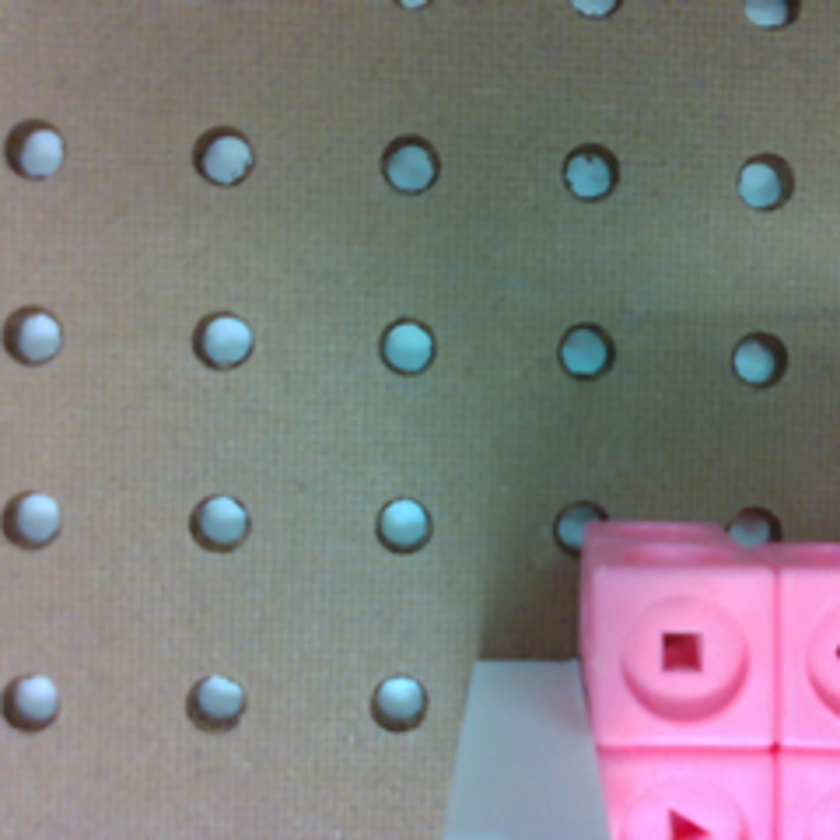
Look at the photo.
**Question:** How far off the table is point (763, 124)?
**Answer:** 0 mm

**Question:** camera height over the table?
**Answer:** 153 mm

